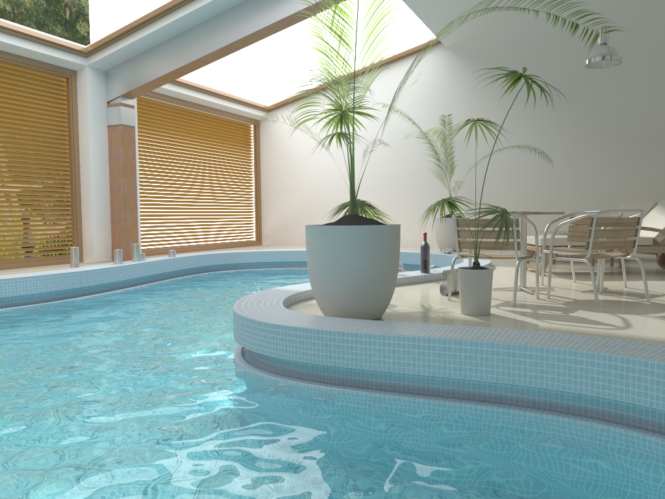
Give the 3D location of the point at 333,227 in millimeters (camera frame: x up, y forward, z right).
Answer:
(143, 3688, 6)

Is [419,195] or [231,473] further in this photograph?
[419,195]

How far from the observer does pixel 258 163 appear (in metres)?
13.8

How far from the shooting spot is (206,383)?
3350 mm

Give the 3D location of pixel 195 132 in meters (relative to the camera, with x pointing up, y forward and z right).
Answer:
(2.45, 12.11, -2.88)

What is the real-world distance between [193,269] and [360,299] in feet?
21.3

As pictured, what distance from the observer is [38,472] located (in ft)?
7.21

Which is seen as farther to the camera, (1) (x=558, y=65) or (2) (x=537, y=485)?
(1) (x=558, y=65)

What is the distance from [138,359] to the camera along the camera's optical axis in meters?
3.93

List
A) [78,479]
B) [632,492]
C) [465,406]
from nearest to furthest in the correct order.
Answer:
[632,492] < [78,479] < [465,406]

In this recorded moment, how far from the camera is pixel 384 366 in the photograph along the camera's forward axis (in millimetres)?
3079

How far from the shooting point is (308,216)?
44.1ft

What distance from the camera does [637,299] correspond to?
4.72 m

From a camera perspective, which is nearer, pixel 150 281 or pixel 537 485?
pixel 537 485

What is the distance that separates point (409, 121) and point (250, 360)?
9.36 metres

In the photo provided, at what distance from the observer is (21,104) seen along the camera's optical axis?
8391mm

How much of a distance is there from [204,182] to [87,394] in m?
9.55

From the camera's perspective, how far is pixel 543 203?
11245 mm

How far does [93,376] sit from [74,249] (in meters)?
4.78

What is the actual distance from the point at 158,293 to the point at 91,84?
3836 millimetres

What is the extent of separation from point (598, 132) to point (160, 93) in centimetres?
820

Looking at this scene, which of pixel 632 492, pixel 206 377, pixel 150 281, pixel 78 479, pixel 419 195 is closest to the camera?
pixel 632 492

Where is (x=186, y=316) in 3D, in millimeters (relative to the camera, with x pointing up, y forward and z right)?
(-655, 5610, -1420)
